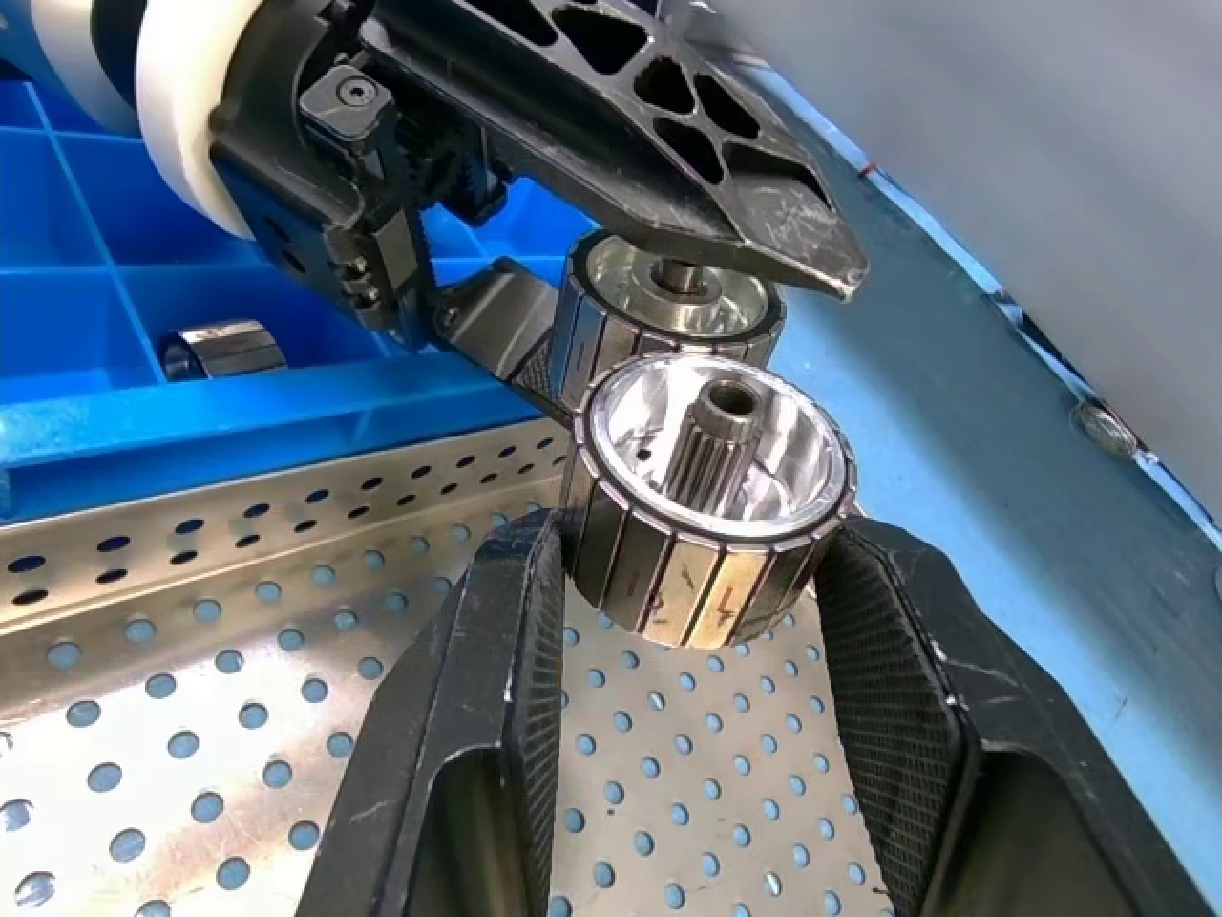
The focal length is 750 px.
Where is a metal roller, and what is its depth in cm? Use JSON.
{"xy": [711, 478], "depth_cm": 8.5}
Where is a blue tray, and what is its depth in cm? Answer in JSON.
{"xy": [111, 266], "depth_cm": 18.3}
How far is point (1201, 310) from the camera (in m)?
0.471
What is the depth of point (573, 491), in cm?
9.0
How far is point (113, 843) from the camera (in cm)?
14.9
